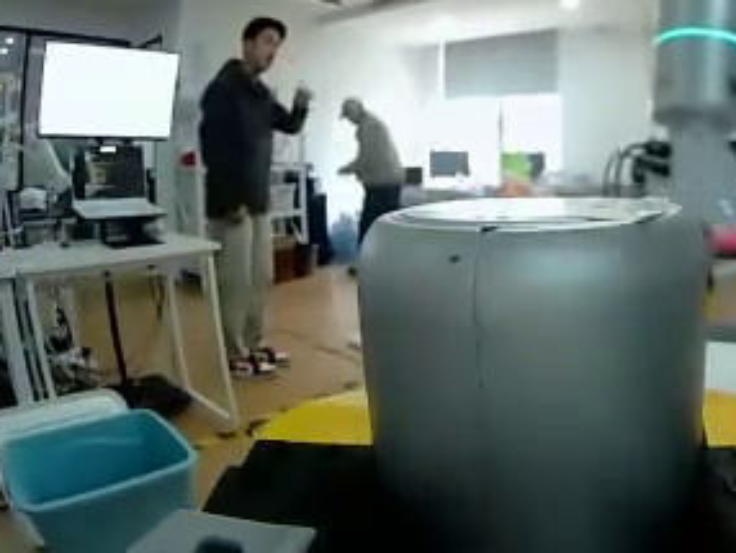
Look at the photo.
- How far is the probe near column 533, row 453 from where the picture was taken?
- 0.07m
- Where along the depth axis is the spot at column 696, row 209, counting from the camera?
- 0.39m
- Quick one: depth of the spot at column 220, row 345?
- 2.05m
